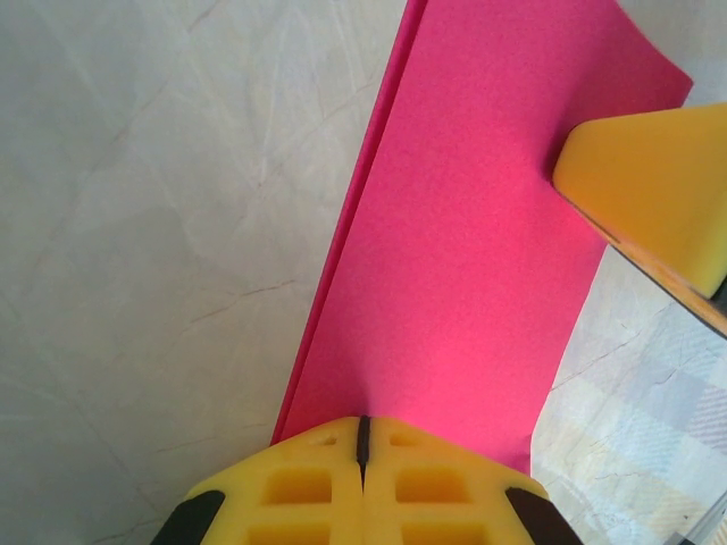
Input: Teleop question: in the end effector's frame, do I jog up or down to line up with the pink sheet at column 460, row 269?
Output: up
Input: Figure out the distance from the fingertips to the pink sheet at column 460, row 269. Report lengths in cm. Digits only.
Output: 4.1
